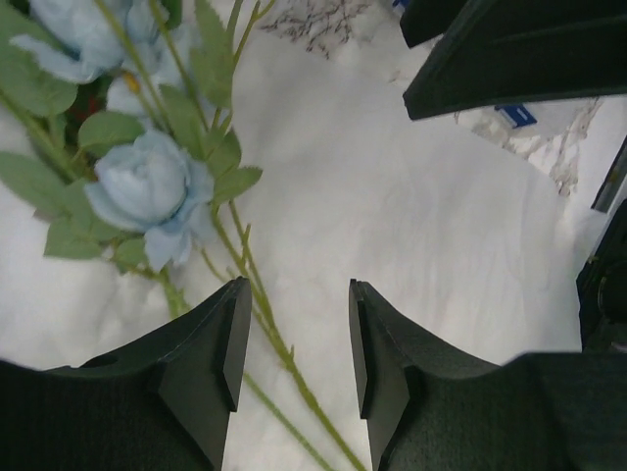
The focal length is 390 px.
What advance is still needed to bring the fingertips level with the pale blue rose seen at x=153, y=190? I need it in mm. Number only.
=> 39
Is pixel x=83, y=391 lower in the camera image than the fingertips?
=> Yes
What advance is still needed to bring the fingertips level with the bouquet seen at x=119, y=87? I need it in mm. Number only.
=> 97
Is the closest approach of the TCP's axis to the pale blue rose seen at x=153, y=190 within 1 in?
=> No
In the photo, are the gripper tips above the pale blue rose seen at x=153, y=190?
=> No
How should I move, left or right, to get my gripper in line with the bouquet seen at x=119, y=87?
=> left
